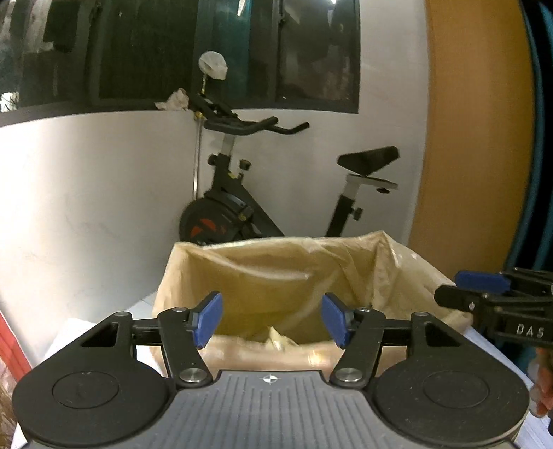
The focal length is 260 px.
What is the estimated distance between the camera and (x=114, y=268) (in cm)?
107.6

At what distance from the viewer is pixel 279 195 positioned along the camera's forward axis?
1.40m

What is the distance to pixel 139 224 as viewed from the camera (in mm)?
1192

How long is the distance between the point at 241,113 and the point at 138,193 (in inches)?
27.22

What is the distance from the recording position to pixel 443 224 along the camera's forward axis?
578mm

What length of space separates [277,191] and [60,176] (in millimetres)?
1059

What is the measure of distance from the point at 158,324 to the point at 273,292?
0.29 meters

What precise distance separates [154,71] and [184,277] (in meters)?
1.41

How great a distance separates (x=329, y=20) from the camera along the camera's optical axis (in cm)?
105.0

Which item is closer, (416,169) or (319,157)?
(416,169)

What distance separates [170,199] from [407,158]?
1.21 meters

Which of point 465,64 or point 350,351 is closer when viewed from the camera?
point 350,351

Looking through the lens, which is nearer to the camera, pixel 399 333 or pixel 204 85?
pixel 399 333

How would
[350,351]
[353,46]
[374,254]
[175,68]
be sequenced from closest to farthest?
[350,351] → [374,254] → [353,46] → [175,68]

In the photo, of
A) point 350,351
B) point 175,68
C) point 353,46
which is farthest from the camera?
point 175,68

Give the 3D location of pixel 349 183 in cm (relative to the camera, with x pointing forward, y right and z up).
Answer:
(96.1, 27.3, 15.5)

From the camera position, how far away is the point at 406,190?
109.6 cm

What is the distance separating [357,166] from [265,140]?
23.79 inches

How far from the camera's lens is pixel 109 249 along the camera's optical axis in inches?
41.08

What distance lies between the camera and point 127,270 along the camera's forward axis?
115.8 centimetres

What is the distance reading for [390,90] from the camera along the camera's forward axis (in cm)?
100.7

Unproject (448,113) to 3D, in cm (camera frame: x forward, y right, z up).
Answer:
(48.9, 40.6, 26.6)

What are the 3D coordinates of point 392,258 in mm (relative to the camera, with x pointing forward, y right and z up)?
(345, 163, -46)
